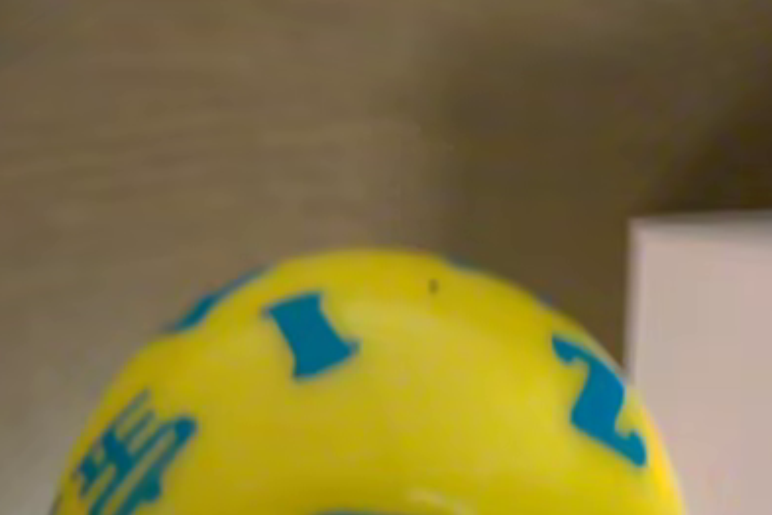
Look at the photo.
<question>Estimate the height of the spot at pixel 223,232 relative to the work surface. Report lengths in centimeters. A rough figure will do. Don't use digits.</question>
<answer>zero centimetres</answer>
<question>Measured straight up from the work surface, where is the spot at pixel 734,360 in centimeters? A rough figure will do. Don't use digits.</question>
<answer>seven centimetres</answer>
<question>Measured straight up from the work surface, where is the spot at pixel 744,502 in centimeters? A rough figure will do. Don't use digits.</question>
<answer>seven centimetres</answer>
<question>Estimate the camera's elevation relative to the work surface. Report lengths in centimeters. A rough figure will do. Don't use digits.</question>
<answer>twenty-five centimetres</answer>
